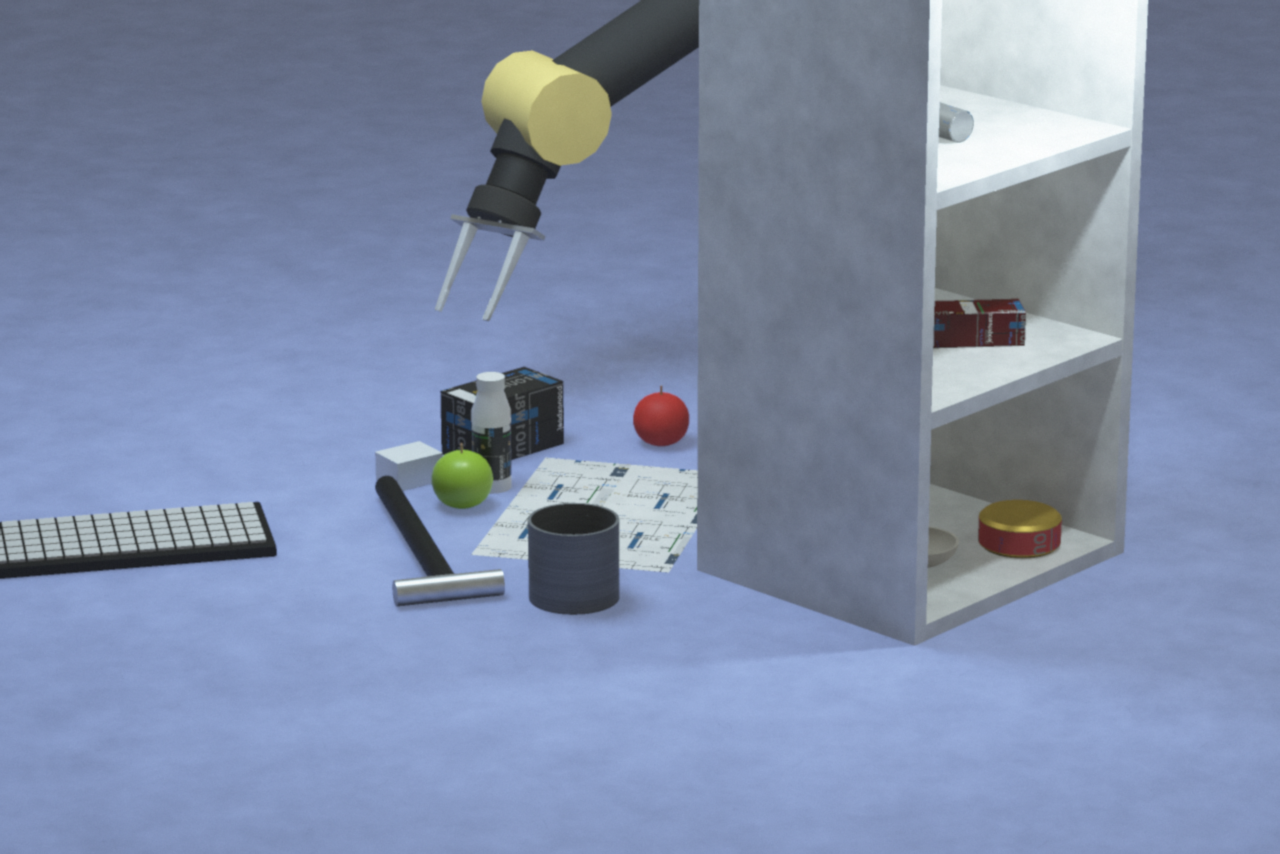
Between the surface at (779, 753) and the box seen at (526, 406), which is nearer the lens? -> The surface at (779, 753).
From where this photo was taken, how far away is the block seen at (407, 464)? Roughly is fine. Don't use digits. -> Four hundred thirty centimetres.
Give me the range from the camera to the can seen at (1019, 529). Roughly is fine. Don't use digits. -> Four hundred six centimetres.
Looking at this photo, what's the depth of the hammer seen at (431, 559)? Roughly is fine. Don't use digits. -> Four hundred five centimetres.
